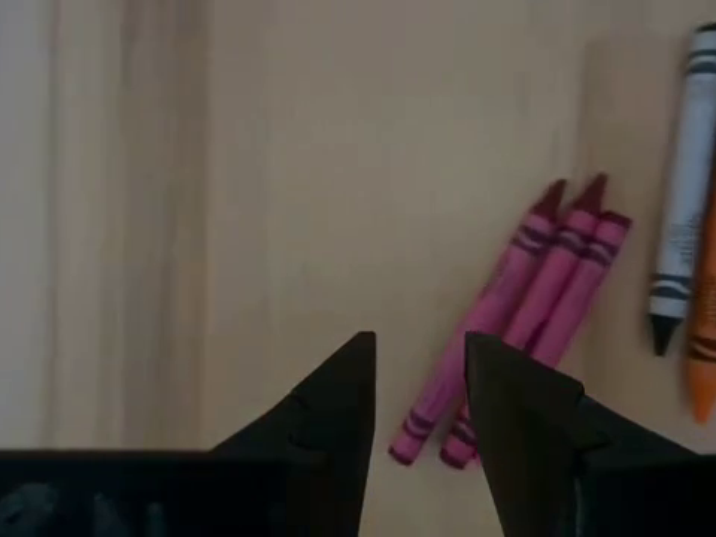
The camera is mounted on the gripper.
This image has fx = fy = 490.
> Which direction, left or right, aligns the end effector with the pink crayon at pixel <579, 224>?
right
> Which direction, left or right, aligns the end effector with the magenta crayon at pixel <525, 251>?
right
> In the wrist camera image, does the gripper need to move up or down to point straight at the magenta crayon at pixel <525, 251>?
up
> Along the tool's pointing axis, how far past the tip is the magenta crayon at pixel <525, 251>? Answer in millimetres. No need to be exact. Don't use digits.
thirty millimetres
